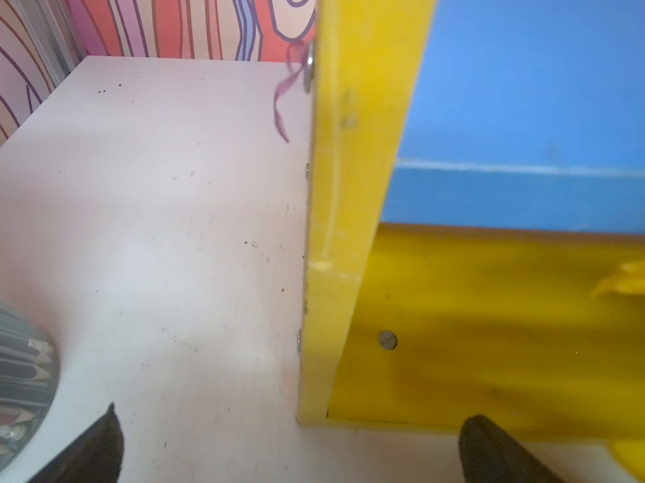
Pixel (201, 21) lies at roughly 15 inches from the camera.
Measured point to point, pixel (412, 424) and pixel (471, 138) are 5 inches apart.
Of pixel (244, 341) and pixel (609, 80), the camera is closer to pixel (609, 80).
